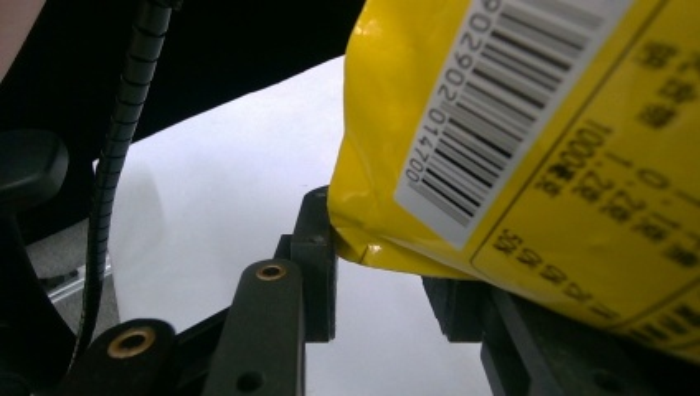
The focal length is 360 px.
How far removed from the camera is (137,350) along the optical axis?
58 mm

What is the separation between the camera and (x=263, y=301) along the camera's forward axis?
2.54 inches

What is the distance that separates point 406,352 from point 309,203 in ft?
0.46

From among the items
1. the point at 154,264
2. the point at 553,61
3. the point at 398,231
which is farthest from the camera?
the point at 154,264

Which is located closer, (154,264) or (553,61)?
(553,61)

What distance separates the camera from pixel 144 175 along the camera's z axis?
34.9 centimetres

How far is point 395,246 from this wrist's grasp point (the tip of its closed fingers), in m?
0.03

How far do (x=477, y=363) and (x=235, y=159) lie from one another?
267 millimetres

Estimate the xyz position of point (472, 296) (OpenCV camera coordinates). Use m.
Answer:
(0.028, 0.022, 0.080)

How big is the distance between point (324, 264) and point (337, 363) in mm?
145

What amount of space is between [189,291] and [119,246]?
0.291 ft

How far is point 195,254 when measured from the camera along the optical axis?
0.27 meters

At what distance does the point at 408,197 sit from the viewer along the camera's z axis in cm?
6.8

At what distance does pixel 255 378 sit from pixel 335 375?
16.3 centimetres

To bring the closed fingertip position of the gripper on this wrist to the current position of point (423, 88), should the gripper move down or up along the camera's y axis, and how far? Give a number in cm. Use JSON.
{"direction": "up", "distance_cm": 2.5}

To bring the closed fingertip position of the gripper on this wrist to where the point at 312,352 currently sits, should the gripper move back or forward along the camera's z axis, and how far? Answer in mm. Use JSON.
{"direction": "forward", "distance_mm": 96}

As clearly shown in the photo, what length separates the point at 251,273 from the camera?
7.2 cm

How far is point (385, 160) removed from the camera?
0.07 metres

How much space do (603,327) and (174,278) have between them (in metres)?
0.27

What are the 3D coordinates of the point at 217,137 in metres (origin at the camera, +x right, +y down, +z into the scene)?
(-0.138, -0.062, 0.373)

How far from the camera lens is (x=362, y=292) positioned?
22.9 cm

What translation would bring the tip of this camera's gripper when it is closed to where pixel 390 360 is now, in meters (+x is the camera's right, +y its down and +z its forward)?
(0.014, 0.084, 0.085)

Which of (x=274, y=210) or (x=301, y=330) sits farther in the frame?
(x=274, y=210)

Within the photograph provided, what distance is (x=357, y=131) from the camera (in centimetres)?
7.4

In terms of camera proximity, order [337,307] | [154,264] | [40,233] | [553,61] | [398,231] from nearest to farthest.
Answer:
[553,61] < [398,231] < [337,307] < [154,264] < [40,233]

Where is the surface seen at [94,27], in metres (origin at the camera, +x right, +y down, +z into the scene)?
(-0.528, -0.354, 0.738)

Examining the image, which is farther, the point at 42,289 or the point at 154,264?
the point at 42,289
